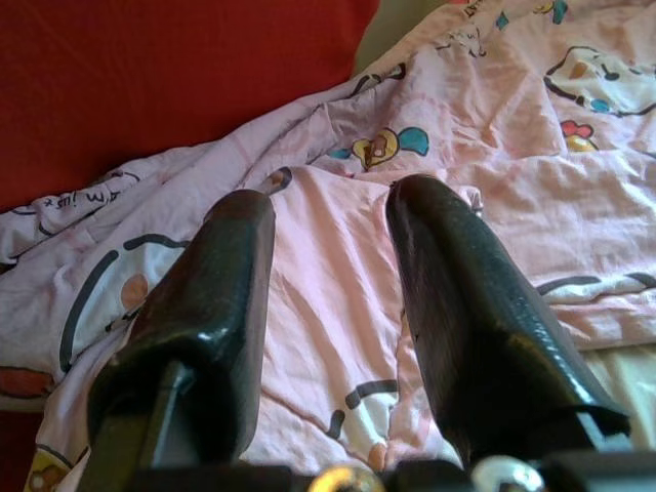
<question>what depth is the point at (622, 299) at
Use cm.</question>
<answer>37.2</answer>
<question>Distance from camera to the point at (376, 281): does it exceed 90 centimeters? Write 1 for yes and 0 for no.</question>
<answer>0</answer>
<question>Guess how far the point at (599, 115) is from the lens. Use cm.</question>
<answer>57.6</answer>
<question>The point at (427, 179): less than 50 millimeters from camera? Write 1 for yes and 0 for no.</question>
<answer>0</answer>
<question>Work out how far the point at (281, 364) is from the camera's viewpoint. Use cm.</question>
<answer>31.2</answer>
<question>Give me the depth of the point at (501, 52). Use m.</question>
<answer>0.674</answer>
